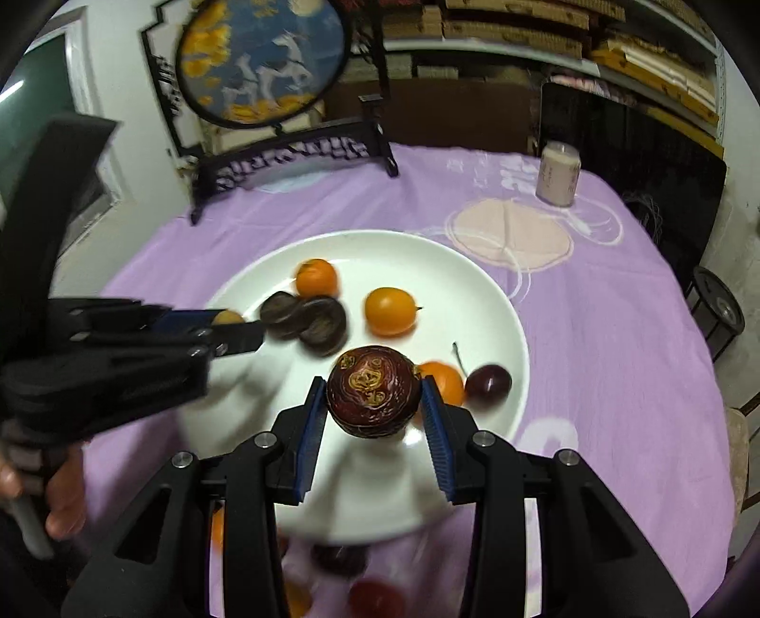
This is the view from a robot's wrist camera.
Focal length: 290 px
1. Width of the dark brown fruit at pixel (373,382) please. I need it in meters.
~0.036 m
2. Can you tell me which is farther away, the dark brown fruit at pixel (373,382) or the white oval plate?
the white oval plate
